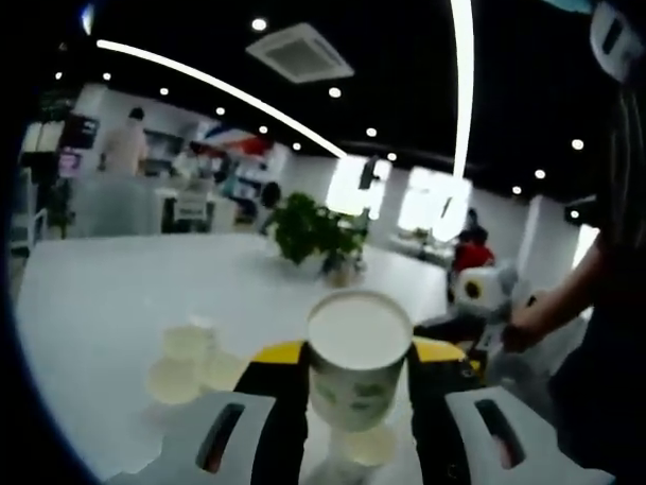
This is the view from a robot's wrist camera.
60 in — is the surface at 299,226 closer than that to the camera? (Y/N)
Y
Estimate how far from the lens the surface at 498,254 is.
394.3 cm
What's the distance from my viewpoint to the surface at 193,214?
258.5 cm
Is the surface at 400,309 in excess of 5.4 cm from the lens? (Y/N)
Y
